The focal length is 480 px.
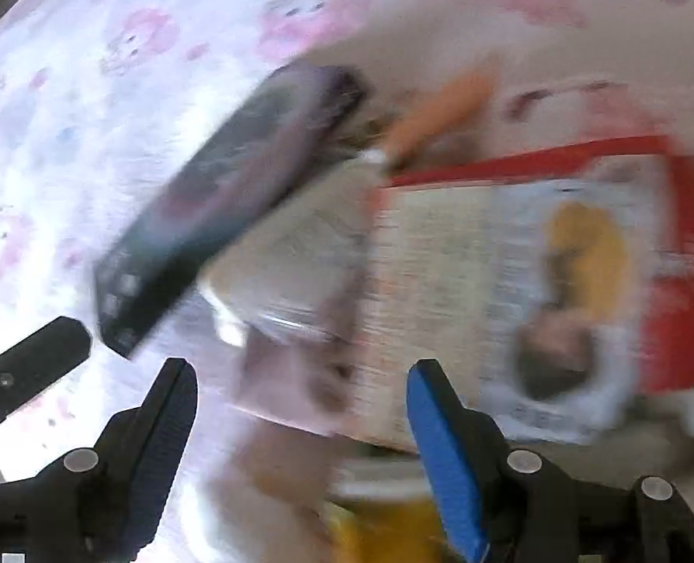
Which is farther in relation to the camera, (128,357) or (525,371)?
(128,357)

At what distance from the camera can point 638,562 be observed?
60 mm

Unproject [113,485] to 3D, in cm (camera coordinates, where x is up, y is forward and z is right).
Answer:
(-3.8, 7.4, -4.0)

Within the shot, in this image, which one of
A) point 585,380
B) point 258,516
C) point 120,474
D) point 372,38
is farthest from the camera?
point 372,38

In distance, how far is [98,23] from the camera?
1.238ft

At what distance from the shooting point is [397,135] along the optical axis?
0.23m

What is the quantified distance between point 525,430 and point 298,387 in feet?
0.31

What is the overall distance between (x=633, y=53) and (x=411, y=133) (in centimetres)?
15.1

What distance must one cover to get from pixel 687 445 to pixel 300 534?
6.53 inches

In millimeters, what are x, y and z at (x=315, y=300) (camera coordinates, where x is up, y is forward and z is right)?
(-8, 201, -13)

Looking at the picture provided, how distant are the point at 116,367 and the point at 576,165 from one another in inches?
10.01

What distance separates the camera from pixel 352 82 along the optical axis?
24.1 cm

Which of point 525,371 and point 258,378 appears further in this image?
point 258,378

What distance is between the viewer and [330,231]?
0.685ft

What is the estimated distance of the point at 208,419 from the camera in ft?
0.77

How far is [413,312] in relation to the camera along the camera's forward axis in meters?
0.18

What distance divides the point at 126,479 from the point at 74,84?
397mm

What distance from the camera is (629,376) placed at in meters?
0.14

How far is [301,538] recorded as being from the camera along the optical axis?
0.631 ft

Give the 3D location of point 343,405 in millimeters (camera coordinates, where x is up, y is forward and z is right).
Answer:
(-50, 191, -1)

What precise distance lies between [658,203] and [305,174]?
0.533 feet

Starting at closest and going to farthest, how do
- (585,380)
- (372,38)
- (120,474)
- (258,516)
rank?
1. (120,474)
2. (585,380)
3. (258,516)
4. (372,38)
